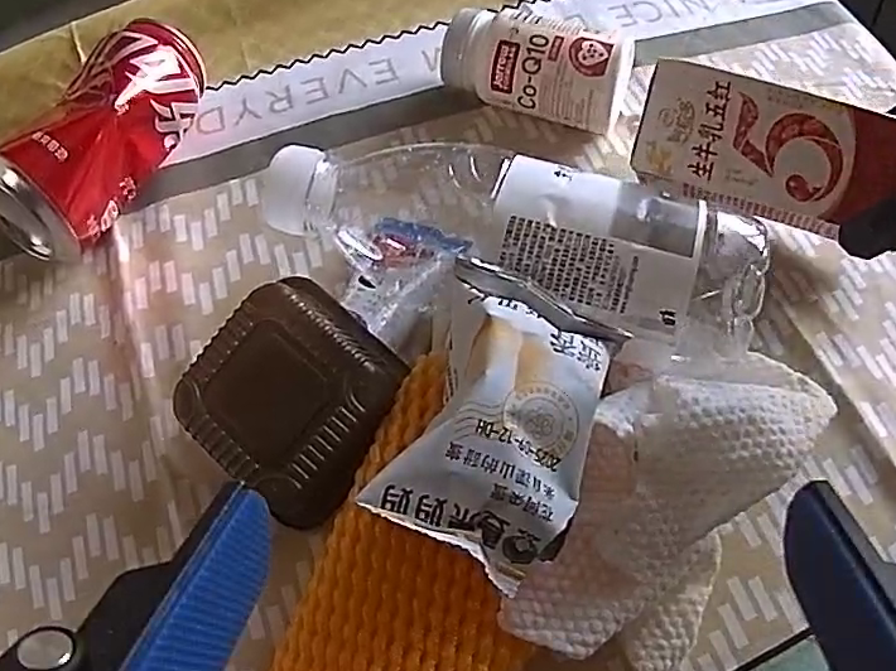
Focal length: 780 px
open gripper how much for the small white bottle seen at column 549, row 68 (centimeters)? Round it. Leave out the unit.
4
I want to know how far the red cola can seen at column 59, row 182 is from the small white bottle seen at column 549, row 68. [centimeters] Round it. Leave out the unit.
21
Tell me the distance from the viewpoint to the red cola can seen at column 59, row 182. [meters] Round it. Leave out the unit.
0.26
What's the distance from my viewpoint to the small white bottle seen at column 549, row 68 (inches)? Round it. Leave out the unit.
13
